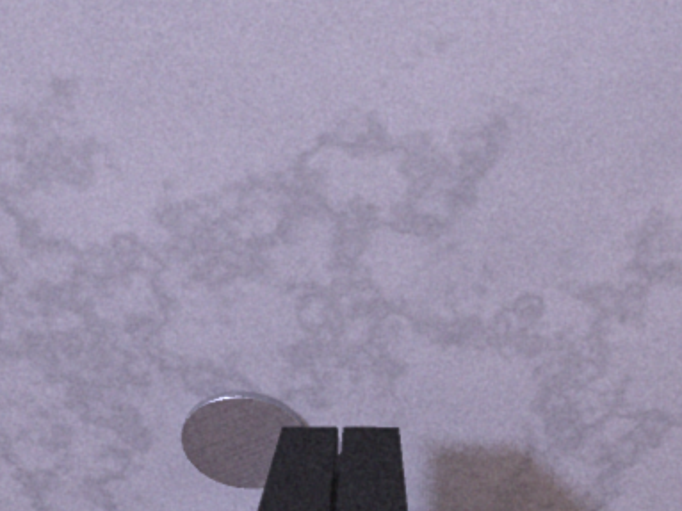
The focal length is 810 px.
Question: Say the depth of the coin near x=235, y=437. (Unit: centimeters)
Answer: The coin near x=235, y=437 sits about 16.5 centimeters away.

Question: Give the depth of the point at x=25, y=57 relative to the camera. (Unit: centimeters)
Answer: 12.7 centimeters from the camera.

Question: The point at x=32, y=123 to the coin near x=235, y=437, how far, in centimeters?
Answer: Straight line: 7.2 centimeters.

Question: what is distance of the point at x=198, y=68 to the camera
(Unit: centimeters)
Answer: About 12.6 centimeters from the camera.

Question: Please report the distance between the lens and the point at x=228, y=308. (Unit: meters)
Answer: Estimated at 0.150 meters.

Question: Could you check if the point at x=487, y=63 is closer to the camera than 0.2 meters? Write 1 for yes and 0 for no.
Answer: 1

